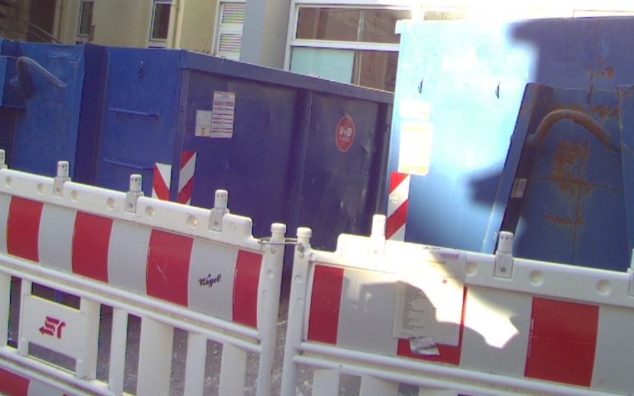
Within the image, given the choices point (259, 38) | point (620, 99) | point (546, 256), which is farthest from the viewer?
point (259, 38)

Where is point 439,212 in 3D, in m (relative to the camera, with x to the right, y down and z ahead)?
(0.70, 0.08, 3.90)

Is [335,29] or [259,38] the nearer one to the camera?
[259,38]

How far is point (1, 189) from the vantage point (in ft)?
16.0

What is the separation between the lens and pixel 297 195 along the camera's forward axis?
5.06 metres

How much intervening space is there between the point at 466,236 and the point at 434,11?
24.3 ft

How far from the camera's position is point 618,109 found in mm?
3262

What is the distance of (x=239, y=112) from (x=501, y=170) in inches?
68.3

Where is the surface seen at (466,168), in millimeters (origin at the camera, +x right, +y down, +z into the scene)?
(837, -163, 3791)

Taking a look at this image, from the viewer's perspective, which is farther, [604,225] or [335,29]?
[335,29]

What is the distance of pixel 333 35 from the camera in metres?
13.2

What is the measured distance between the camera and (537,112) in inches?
133

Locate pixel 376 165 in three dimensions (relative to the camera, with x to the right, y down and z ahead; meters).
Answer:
(0.53, -0.29, 6.07)

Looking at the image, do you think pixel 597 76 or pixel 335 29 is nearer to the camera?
pixel 597 76

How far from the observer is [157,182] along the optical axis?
3.97 metres

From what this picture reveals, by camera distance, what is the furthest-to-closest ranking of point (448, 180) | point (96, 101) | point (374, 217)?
point (374, 217)
point (96, 101)
point (448, 180)

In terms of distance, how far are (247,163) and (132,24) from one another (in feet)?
27.8

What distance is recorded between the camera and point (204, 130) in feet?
13.6

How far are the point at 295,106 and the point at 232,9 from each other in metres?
7.95

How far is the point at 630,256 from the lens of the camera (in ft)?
10.6

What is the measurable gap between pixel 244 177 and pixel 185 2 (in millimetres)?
7863

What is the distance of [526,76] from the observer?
355 cm

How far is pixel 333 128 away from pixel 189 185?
63.5 inches
